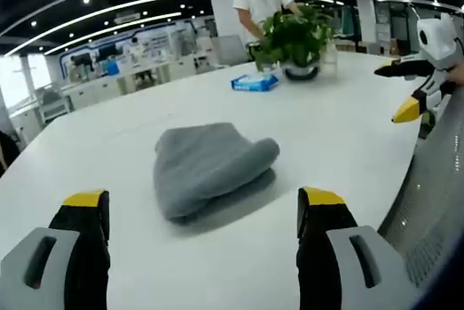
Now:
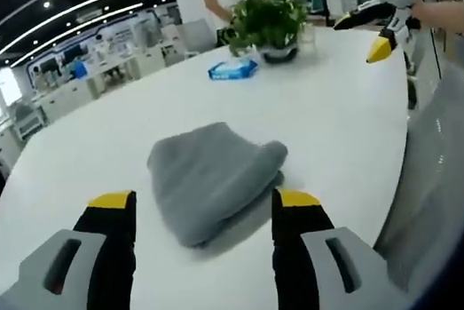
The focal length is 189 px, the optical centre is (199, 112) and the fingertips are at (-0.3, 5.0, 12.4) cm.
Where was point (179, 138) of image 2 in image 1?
[186, 129]
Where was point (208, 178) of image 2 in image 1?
[201, 163]
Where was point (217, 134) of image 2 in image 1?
[221, 130]
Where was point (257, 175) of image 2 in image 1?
[245, 166]
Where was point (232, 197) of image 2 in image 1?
[217, 181]
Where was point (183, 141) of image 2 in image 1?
[189, 132]
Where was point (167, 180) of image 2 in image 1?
[166, 162]
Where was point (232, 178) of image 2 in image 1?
[222, 165]
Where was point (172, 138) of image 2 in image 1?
[180, 128]
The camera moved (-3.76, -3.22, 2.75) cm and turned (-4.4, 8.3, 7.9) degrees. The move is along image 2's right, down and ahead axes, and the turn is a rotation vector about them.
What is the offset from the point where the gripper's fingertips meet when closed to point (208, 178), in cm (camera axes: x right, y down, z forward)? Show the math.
Match in image 1: (201, 163)
Lens distortion: small
Corrected for the turn = (201, 163) rotated by (4.4, -8.3, -7.9) degrees = (180, 149)
Shift in y = 149 - 178 = -29 px
Pixels from centre = 149 - 112 = 37 px
Depth = (focal length × move down - pixels from centre × move ahead) / shift = (189 × (-3.22) - 37 × 2.75) / (-29) = (-608.58 - 101.75) / (-29) = -710.33 / (-29) = 24.5 cm
Right of the camera ≈ 1.3 cm
Down from the camera ≈ 8.9 cm
Offset = (right, down, depth) - fingertips = (1.3, 8.9, 24.5) - (-0.3, 5.0, 12.4) = (1.6, 3.9, 12.1) cm
Between the fingers? no
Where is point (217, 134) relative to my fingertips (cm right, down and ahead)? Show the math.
Match in image 1: (221, 130)
Lens distortion: small
Corrected for the turn = (221, 130) rotated by (4.4, -8.3, -7.9) degrees = (195, 114)
Shift in x = 195 - 217 = -22 px
Pixels from centre = 195 - 199 = -4 px
Depth = (focal length × move right - pixels from centre × move ahead) / shift = (189 × (-3.76) - (-4) × 2.75) / (-22) = (-710.64 - (-11)) / (-22) = -699.64 / (-22) = 31.8 cm
Right of the camera = (x - centre x) × depth / focal length = (217 - 199) × 31.8 / 189 = 3.0 cm
Down from the camera = (y - centre y) × depth / focal length = (134 - 112) × 31.8 / 189 = 3.7 cm
Offset = (right, down, depth) - fingertips = (3.0, 3.7, 31.8) - (-0.3, 5.0, 12.4) = (3.3, -1.3, 19.4) cm
Between the fingers? no
